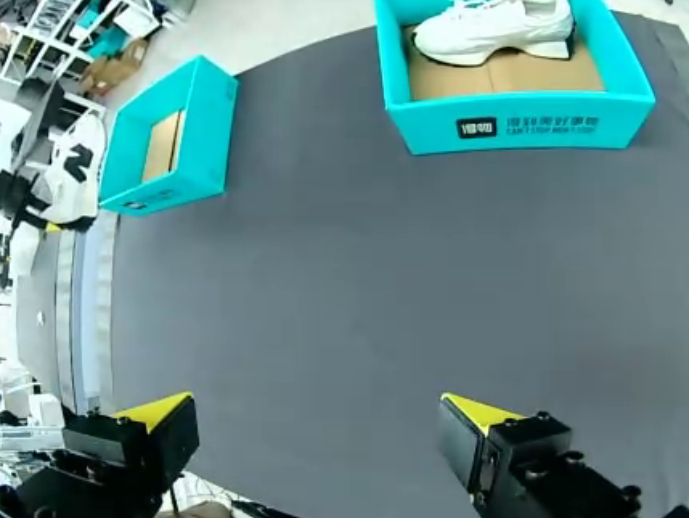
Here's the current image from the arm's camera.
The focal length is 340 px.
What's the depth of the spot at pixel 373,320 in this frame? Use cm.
51.2cm
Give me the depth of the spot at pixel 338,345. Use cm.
53.0cm
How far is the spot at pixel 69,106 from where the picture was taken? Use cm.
270.6cm
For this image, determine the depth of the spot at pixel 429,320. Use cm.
47.7cm
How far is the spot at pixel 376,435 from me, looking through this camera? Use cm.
48.2cm
